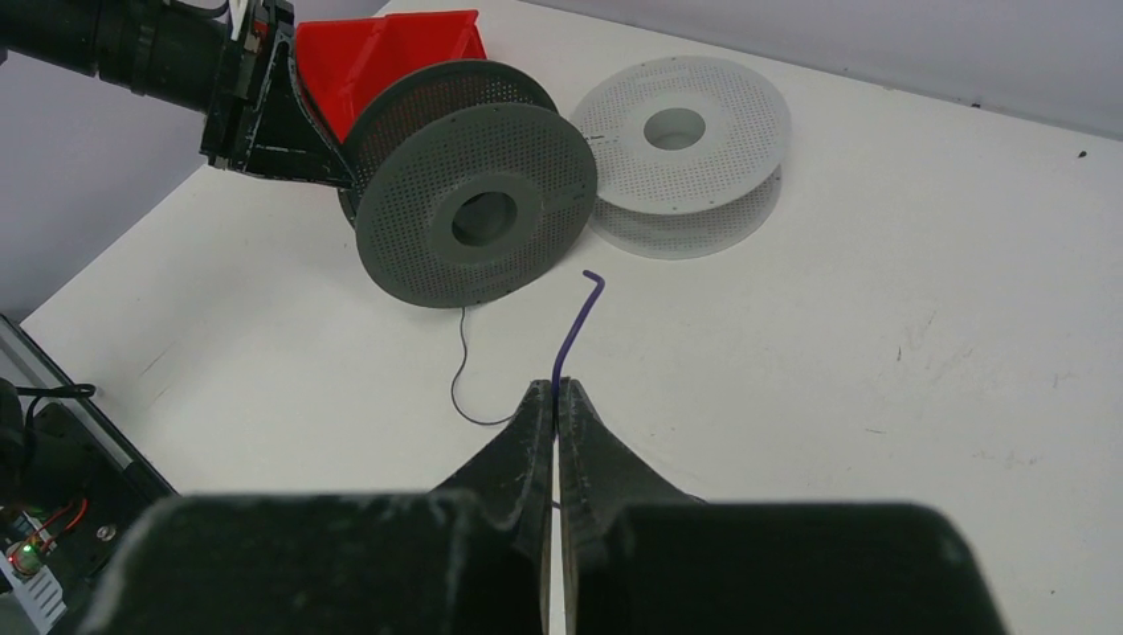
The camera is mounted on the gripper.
The vertical direction in the picture that takes the red plastic bin at [356, 46] to the disc at [481, 191] is down.
Pushing the disc at [481, 191] to the red plastic bin at [356, 46] moves it, in depth from the camera, farther
Horizontal centring requires the red plastic bin at [356, 46] to move toward the right.
